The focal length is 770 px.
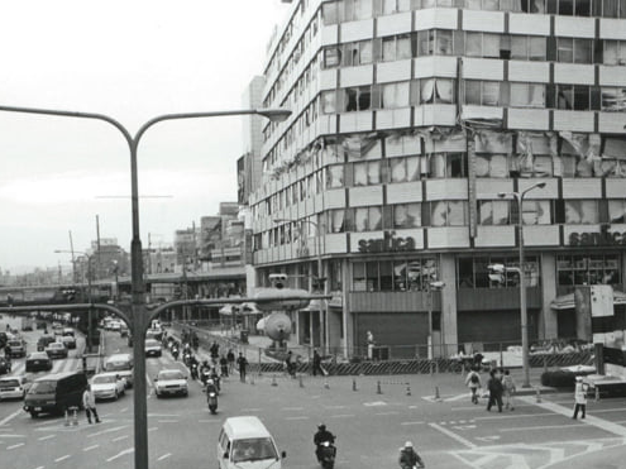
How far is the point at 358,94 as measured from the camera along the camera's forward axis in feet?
184

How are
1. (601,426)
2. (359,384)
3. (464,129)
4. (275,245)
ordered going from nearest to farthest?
(601,426) → (359,384) → (464,129) → (275,245)

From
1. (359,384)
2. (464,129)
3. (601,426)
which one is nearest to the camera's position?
(601,426)

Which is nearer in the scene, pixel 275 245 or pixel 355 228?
pixel 355 228

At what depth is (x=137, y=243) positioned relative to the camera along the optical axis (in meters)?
13.4

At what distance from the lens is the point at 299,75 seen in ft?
219

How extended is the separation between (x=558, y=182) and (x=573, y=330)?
35.8 feet

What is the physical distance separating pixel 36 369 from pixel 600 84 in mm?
46790

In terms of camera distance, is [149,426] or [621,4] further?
[621,4]

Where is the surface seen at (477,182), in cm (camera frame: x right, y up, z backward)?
(1159, 366, -5387)

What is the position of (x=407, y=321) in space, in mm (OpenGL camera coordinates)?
(6812, -6271, -54986)

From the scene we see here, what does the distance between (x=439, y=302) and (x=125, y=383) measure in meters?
22.2

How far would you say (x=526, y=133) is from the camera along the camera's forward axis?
5464 centimetres

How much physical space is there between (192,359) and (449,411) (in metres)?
21.8

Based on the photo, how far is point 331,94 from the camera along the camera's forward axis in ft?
187

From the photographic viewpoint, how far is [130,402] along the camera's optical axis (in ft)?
130

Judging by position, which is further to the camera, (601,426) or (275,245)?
(275,245)

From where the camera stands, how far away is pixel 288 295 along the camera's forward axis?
14.1 meters

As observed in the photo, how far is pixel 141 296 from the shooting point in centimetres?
1320

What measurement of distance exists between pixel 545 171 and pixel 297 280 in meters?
27.4

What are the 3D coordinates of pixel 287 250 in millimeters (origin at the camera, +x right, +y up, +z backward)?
(-2312, -1527, -71570)

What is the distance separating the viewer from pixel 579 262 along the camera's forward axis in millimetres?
56401

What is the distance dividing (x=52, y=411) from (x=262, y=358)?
2322 centimetres
